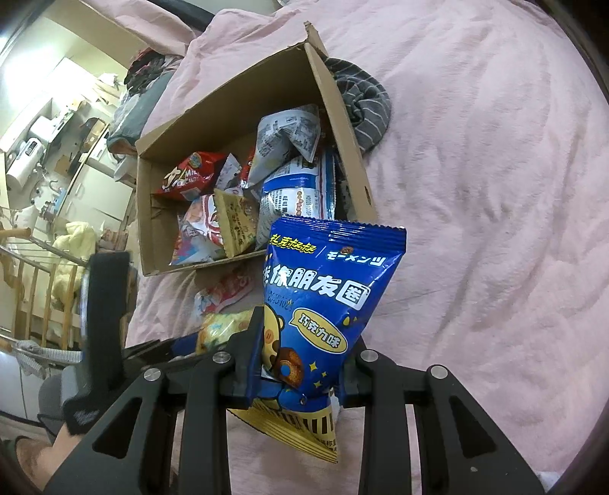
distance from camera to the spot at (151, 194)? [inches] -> 11.4 inches.
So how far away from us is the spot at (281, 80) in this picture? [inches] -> 7.9 inches.
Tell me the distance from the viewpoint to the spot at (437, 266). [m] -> 0.176 metres.
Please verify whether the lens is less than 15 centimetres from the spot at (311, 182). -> No.
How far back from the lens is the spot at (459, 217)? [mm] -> 177 millimetres.
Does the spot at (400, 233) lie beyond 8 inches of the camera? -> No.
